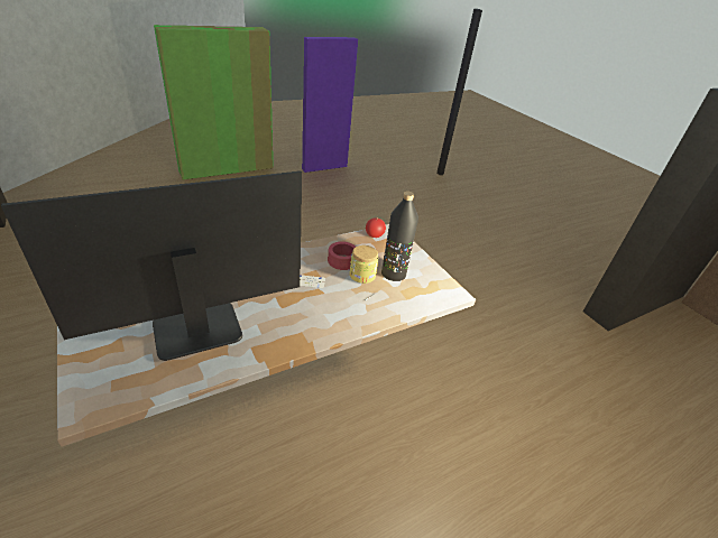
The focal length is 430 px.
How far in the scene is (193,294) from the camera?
1.080 metres

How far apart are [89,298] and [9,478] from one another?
1185 millimetres

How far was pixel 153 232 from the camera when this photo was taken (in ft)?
3.165

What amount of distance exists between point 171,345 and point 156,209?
390 millimetres

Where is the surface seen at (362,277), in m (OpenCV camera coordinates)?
(0.013, 0.028, 1.404)

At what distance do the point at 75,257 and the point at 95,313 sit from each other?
0.166 metres

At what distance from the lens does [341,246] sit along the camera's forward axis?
4.990 ft

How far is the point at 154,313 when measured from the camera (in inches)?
43.06

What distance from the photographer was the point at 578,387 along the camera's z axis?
223.7 cm

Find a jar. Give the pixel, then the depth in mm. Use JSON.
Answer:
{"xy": [364, 263], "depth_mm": 1373}

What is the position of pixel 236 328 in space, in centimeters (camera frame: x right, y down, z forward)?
(-34.5, 16.8, 119.9)

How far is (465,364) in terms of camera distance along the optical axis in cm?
228.3

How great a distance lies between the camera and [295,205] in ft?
3.571

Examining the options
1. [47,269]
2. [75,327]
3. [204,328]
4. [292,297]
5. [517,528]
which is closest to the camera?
[47,269]

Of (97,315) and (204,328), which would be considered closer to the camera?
(97,315)

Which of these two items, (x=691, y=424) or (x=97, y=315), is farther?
(x=691, y=424)

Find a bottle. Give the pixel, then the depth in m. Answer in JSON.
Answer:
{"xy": [399, 239], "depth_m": 1.348}

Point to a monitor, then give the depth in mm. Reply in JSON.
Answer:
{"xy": [164, 256], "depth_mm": 1011}

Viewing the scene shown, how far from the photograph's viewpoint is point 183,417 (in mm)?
1884

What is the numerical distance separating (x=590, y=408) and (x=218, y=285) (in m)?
1.946
